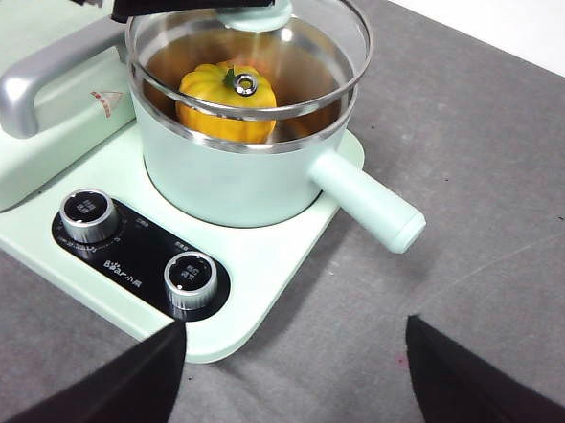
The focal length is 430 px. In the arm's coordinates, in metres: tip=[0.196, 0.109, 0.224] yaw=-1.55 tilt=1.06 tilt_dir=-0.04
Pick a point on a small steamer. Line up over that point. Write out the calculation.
Small steamer: at (231, 176)
Spot straight below the gripper: below the picture
Gap right in the picture ≈ -0.034 m
Gap up in the picture ≈ 0.148 m
Picture right, in the arm's axes = (cos(yaw), sin(yaw)) = (cos(-1.55), sin(-1.55)) = (0.021, -1.000)
Picture up, in the arm's axes = (-sin(yaw), cos(yaw)) = (1.000, 0.021)
Move = gap right × picture right + gap up × picture up = -0.034 × (0.021, -1.000) + 0.148 × (1.000, 0.021) = (0.147, 0.037) m
Goal = tip + move = (0.196, 0.109) + (0.147, 0.037) = (0.343, 0.146) m
Length of the move = √(0.147² + 0.037²) = 0.152 m
Lined up before moving (within 0.02 m)? 0.152 ≥ 0.02, so no
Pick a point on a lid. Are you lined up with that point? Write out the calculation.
Lid: at (306, 49)
Spot straight below the gripper: below the picture
Gap right in the picture ≈ 0.014 m
Gap up in the picture ≈ 0.267 m
Picture right, in the arm's axes = (cos(yaw), sin(yaw)) = (cos(-1.55), sin(-1.55)) = (0.021, -1.000)
Picture up, in the arm's axes = (-sin(yaw), cos(yaw)) = (1.000, 0.021)
Move = gap right × picture right + gap up × picture up = 0.014 × (0.021, -1.000) + 0.267 × (1.000, 0.021) = (0.267, -0.008) m
Goal = tip + move = (0.196, 0.109) + (0.267, -0.008) = (0.463, 0.101) m
Length of the move = √(0.267² + (-0.008)²) = 0.267 m
Lined up (within 0.02 m)? 0.267 ≥ 0.02, so no
